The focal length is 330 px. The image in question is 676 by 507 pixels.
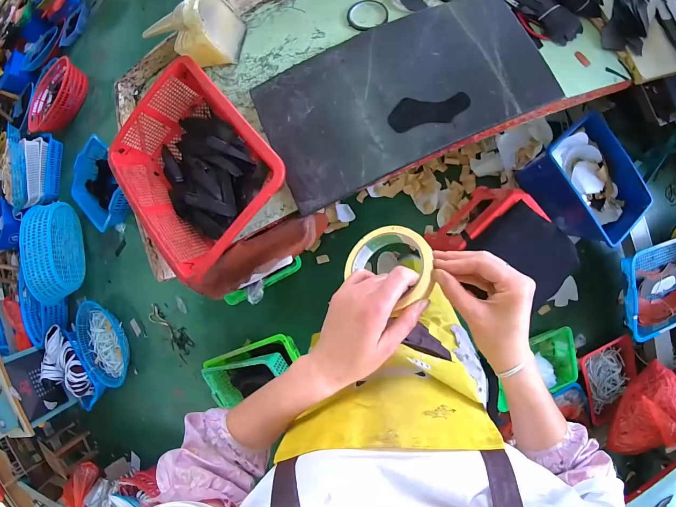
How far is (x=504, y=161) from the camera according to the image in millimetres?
1225

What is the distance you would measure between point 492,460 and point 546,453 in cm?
16.1

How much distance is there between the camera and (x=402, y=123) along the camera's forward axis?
0.571 metres

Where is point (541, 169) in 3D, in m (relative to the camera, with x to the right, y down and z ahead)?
(0.684, -0.290, 0.942)

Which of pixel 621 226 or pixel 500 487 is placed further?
pixel 621 226

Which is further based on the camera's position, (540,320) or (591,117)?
(540,320)

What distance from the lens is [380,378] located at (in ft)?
1.055

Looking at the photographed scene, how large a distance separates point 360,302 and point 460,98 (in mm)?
478

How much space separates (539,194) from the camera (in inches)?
44.37

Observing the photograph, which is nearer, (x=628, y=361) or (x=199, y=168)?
(x=199, y=168)

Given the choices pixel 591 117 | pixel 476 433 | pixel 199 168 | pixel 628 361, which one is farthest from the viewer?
pixel 628 361

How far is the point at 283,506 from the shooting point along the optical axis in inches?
6.89

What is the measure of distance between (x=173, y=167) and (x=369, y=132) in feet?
1.491

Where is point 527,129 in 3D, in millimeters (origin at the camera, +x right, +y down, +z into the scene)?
(792, -534, 1164)

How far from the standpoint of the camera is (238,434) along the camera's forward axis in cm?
29.2

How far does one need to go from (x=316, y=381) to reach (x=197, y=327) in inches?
59.69

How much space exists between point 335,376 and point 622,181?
116.9 cm

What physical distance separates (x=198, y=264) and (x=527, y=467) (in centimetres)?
57.8

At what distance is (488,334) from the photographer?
27.0cm

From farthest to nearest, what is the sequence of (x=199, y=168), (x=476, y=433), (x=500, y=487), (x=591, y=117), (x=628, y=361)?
(x=628, y=361) → (x=591, y=117) → (x=199, y=168) → (x=476, y=433) → (x=500, y=487)

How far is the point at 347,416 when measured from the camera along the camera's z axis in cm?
26.2

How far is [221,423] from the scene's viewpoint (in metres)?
0.305

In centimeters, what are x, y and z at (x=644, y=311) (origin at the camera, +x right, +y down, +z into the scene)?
(120.2, 25.6, 87.6)
